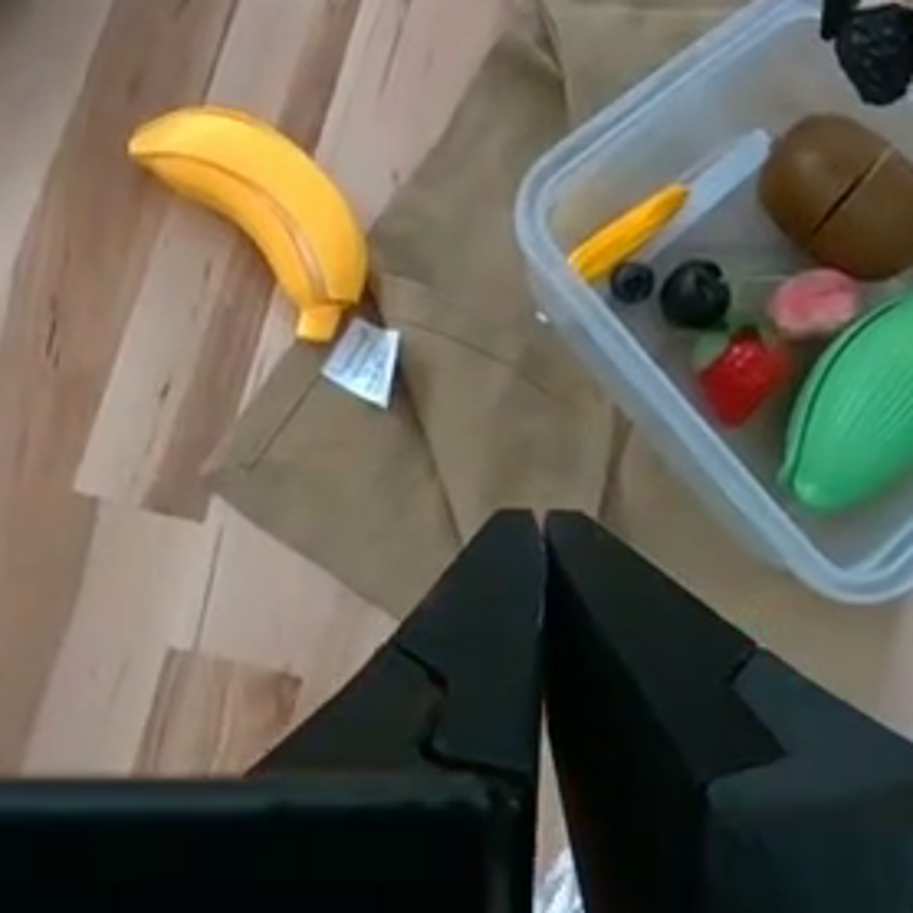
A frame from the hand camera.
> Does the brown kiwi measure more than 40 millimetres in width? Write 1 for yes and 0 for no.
1
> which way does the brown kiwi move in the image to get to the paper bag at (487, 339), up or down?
down
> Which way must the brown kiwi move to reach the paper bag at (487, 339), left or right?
left
